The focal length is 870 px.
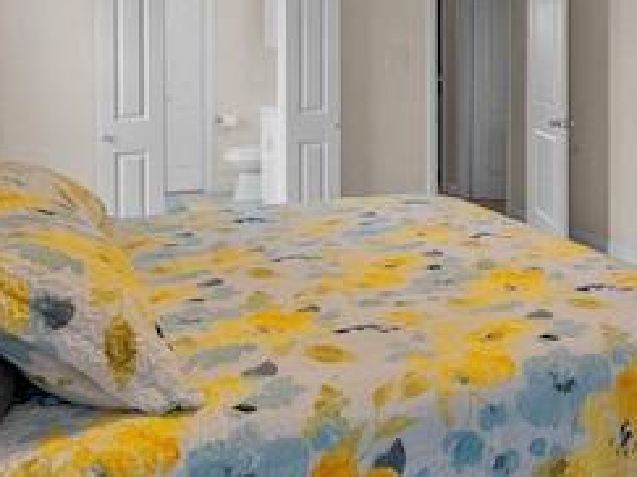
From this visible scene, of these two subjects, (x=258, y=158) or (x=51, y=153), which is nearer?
(x=51, y=153)

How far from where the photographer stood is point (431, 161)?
587cm

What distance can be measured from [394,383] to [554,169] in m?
4.15

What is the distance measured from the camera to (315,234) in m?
3.17

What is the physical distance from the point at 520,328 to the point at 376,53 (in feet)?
12.8

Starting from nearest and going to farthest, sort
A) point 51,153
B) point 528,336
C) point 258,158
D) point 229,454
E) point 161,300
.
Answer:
point 229,454
point 528,336
point 161,300
point 51,153
point 258,158

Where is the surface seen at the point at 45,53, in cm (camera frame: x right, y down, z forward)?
(-147, -104, 510)

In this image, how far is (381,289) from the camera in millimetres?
2461

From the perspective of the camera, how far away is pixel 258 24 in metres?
8.34

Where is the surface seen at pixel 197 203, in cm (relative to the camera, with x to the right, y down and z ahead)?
(-102, -34, 811)

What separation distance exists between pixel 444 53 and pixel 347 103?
7.50 ft

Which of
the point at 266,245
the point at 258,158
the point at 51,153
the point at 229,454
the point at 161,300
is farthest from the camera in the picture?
the point at 258,158

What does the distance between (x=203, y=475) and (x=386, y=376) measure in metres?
0.40

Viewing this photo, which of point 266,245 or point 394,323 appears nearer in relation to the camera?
point 394,323

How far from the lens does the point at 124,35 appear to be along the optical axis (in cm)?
512

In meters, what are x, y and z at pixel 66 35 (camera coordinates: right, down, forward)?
(-1.37, -1.15, 5.12)

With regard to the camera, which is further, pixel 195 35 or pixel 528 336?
pixel 195 35

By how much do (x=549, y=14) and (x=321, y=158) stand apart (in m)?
1.77

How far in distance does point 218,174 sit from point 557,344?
22.1ft

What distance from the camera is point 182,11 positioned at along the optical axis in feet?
26.6

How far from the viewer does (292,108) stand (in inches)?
215

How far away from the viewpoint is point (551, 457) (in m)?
1.87

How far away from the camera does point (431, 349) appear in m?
1.96
